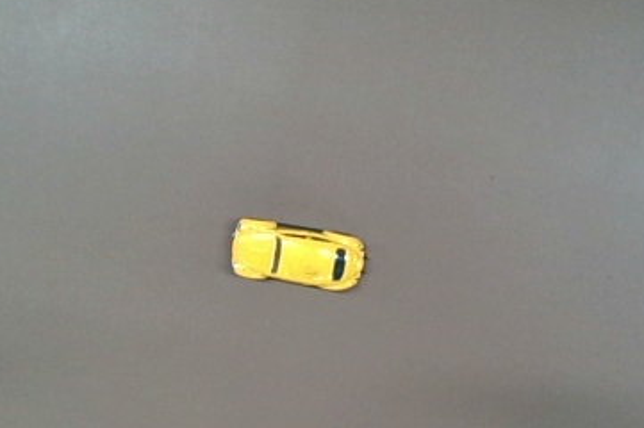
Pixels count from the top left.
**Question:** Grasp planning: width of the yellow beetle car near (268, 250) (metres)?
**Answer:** 0.046 m

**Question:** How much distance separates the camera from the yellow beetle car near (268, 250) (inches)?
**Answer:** 21.5 in

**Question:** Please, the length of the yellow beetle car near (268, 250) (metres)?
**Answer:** 0.106 m

